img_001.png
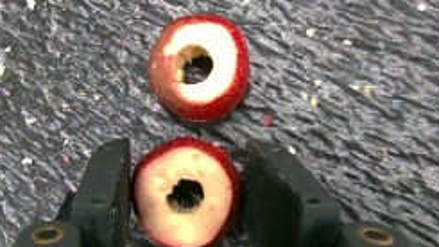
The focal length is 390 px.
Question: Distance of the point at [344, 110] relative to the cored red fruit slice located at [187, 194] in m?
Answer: The distance separating the cored red fruit slice located at [187, 194] and the point at [344, 110] is roughly 0.055 meters.

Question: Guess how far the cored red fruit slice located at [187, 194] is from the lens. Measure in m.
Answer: The cored red fruit slice located at [187, 194] has a depth from the camera of 0.087 meters.

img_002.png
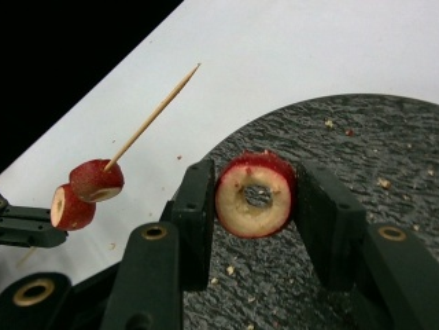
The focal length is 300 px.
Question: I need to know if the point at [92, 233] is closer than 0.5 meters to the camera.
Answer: yes

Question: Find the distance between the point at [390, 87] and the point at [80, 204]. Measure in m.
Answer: A string stretched from the point at [390, 87] to the point at [80, 204] would measure 0.223 meters.

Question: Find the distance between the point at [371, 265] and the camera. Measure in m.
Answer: The depth at the point at [371, 265] is 0.061 meters.

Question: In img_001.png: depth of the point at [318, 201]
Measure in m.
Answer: Seen from the camera, the point at [318, 201] lies at a depth of 0.072 meters.

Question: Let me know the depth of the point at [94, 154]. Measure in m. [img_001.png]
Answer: Relative to the camera, the point at [94, 154] sits at a depth of 0.087 meters.

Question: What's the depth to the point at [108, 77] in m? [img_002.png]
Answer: The depth of the point at [108, 77] is 0.443 meters.

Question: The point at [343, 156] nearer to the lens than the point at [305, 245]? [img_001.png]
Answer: no

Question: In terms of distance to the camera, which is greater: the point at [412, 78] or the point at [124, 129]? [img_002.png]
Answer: For the point at [412, 78] versus the point at [124, 129], the deeper object is the point at [124, 129].

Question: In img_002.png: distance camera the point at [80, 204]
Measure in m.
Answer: Looking through the camera, the point at [80, 204] is about 0.192 meters away.

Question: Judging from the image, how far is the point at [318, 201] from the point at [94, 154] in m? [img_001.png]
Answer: In the real scene, the point at [318, 201] and the point at [94, 154] are separated by 0.049 meters, point to point.

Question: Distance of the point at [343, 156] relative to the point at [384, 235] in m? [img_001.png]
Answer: The distance from the point at [384, 235] to the point at [343, 156] is 0.047 meters.

